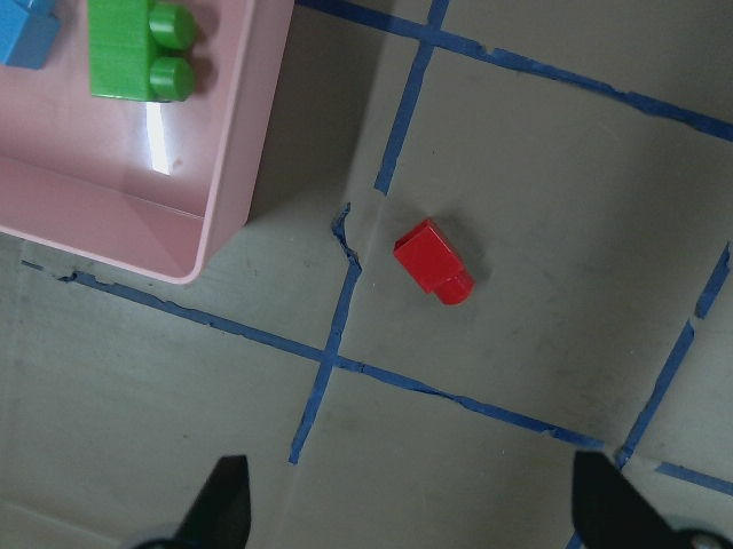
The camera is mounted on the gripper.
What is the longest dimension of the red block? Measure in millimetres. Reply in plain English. around 58 mm
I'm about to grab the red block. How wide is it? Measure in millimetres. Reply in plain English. Best guess: 32 mm.
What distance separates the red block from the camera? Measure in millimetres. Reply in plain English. I'd estimate 347 mm.
